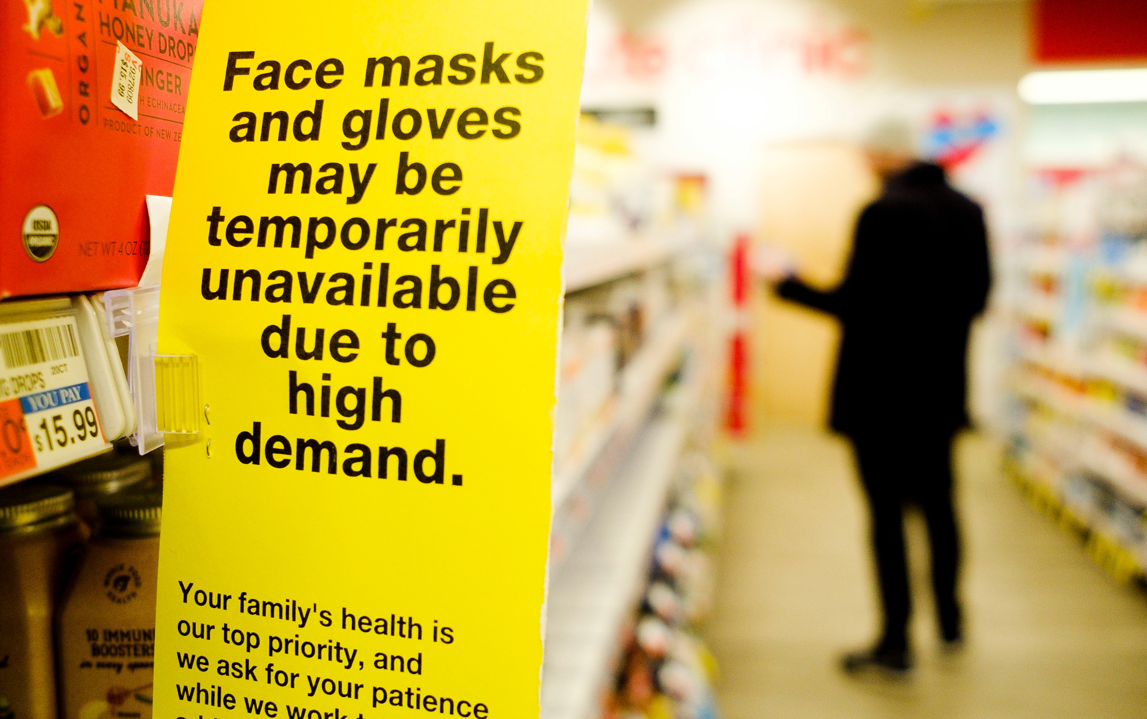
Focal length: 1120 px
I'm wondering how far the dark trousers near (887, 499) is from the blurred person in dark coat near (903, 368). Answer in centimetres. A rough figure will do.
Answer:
45 cm or so.
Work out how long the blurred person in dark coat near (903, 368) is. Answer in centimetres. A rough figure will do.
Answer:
I'd say 170 cm.
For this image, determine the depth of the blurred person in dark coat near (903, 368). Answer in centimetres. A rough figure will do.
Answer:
Roughly 347 cm.
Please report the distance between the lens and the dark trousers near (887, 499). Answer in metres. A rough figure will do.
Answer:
3.62 m or so.
